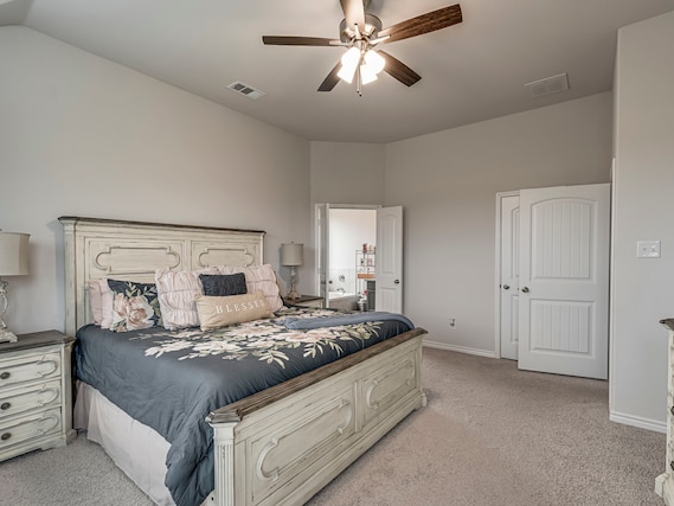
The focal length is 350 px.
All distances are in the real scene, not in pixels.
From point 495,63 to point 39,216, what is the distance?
3.86 metres

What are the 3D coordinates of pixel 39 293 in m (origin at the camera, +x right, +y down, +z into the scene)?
(-2.20, 0.30, 2.65)

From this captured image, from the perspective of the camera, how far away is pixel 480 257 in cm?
451

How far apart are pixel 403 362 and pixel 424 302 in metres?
2.41

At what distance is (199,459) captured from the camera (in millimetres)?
1457

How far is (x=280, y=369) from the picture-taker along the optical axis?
1766 mm

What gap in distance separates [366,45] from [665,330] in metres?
2.89

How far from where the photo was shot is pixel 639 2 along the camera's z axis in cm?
231

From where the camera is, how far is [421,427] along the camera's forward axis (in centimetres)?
262

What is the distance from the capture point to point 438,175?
4.88 metres

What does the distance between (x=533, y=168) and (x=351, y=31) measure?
300 centimetres

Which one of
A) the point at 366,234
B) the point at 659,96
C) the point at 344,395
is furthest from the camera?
the point at 366,234

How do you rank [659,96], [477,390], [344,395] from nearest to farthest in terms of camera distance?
[344,395]
[659,96]
[477,390]

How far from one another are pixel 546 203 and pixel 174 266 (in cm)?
393

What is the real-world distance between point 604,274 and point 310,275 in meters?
3.44

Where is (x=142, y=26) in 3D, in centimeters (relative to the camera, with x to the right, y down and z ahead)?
(-140, -163, 257)

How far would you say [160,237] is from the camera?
3.29 meters

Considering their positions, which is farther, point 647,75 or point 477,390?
point 477,390

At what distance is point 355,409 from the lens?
221 centimetres

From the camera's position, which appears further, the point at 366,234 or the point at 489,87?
the point at 366,234

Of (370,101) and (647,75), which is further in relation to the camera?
(370,101)

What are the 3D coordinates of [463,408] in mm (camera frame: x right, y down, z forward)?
(1064, 1300, 2936)

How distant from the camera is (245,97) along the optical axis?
3719mm
